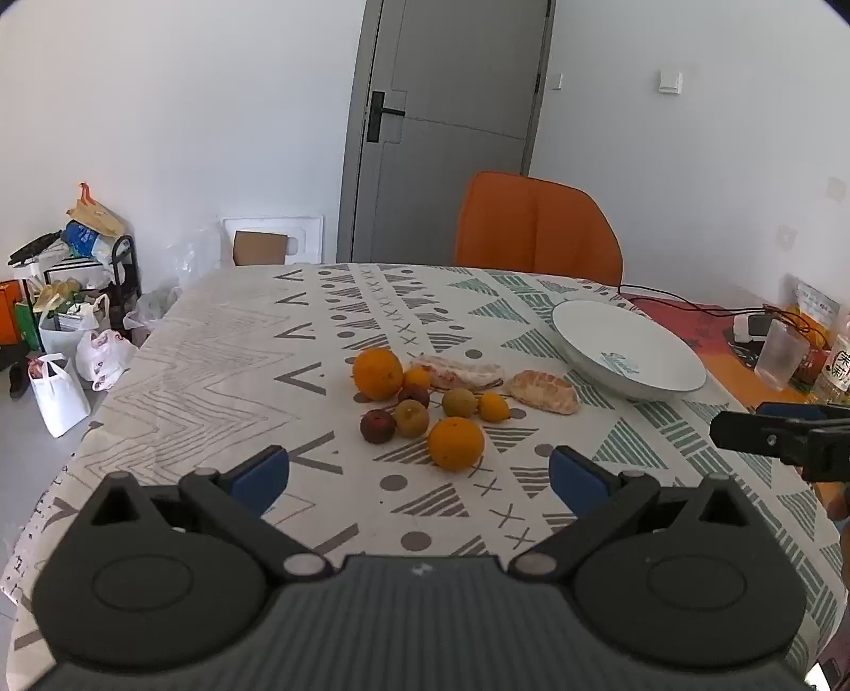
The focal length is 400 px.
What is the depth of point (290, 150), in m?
1.46
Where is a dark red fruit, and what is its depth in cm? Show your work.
Position in the image: (376, 426)
Edge pixels: (360, 426), (396, 426)
Size in the image = 396 - 360 = 36 px
True size ≈ 2.6 cm
Distance = focal length * true size / size in the image = 400 * 2.6 / 36 = 28.9 cm
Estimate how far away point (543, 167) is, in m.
1.63
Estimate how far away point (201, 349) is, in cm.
34.8
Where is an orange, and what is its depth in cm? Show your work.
Position in the image: (376, 370)
Edge pixels: (377, 348), (377, 399)
Size in the image = 399 - 348 = 51 px
True size ≈ 4.1 cm
Distance = focal length * true size / size in the image = 400 * 4.1 / 51 = 32.2 cm
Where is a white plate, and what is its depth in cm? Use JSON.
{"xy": [627, 351], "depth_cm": 45.9}
